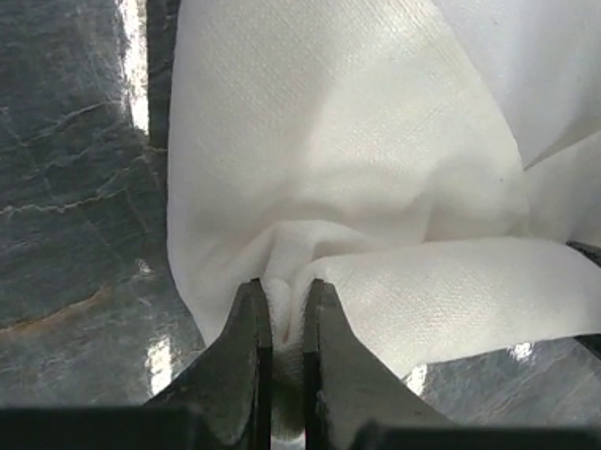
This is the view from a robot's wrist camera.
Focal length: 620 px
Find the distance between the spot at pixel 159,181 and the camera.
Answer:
The spot at pixel 159,181 has a depth from the camera of 144 mm.
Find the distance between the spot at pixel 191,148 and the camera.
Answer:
The spot at pixel 191,148 has a depth from the camera of 140 mm.
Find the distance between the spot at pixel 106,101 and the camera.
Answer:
The spot at pixel 106,101 has a depth from the camera of 129 mm.
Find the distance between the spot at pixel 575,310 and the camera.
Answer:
The spot at pixel 575,310 has a depth from the camera of 198 mm.
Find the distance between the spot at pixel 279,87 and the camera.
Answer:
The spot at pixel 279,87 has a depth from the camera of 144 mm.
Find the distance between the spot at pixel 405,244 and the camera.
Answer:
The spot at pixel 405,244 has a depth from the camera of 184 mm.
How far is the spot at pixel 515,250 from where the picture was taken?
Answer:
Seen from the camera, the spot at pixel 515,250 lies at a depth of 192 mm.
